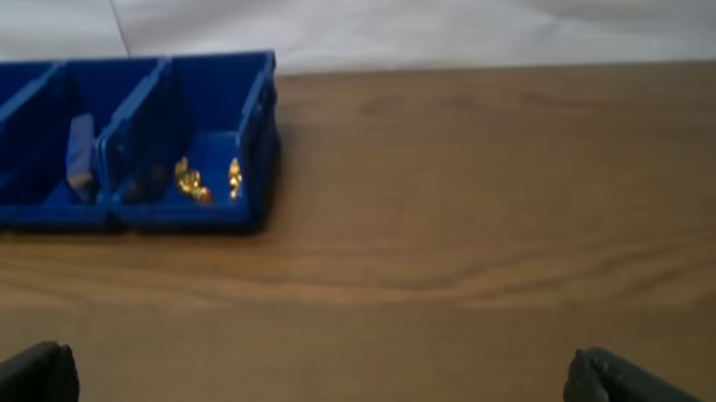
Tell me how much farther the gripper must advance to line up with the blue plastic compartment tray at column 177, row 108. Something like 15 inches.
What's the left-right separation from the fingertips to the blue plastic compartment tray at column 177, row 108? For the blue plastic compartment tray at column 177, row 108: 6 inches to the left.
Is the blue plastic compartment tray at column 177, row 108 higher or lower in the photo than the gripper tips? In the photo, the blue plastic compartment tray at column 177, row 108 appears higher than the gripper tips.
